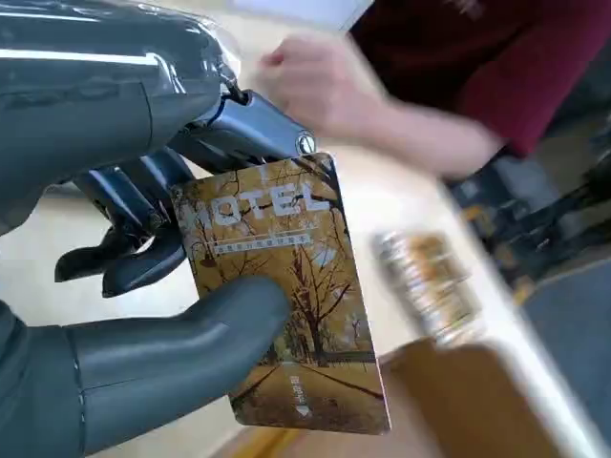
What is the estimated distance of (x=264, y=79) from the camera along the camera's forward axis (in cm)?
32.8

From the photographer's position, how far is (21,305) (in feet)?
0.557

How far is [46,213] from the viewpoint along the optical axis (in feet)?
0.629

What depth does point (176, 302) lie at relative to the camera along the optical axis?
21.1cm

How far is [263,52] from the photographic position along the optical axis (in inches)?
13.54

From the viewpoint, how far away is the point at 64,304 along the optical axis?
0.180 metres
